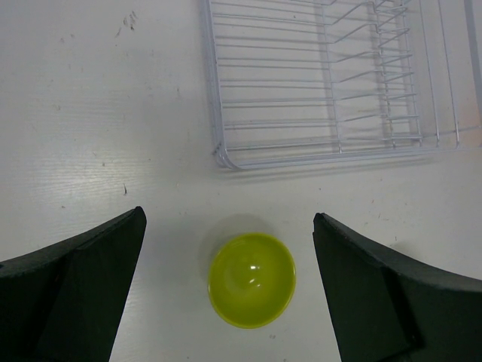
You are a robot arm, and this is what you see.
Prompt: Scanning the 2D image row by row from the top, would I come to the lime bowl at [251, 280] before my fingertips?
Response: No.

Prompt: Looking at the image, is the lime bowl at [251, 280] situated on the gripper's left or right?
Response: Right.

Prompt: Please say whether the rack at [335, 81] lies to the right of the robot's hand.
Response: Yes.

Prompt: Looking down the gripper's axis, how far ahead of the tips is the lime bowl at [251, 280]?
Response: About 6.7 centimeters.

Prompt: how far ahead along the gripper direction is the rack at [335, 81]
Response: About 34.9 centimeters.

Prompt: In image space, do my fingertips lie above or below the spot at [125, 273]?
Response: Above.

